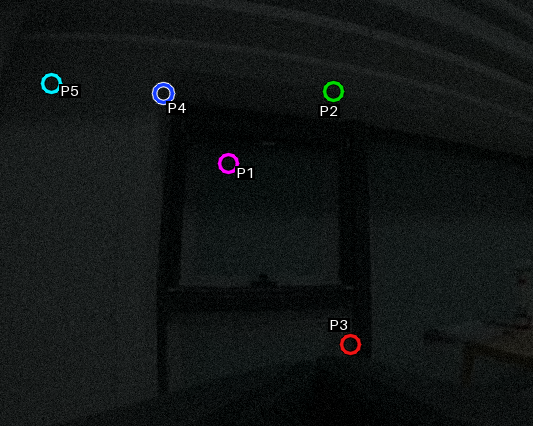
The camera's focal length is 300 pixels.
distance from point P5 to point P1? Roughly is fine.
About 0.8 m.

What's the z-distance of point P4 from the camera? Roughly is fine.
About 1.1 m.

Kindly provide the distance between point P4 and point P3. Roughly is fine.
About 1.4 m.

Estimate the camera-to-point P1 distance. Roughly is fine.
About 1.4 m.

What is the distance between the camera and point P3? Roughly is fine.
About 1.4 m.

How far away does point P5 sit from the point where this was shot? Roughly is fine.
About 1.0 m.

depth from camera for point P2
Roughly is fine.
About 1.2 m.

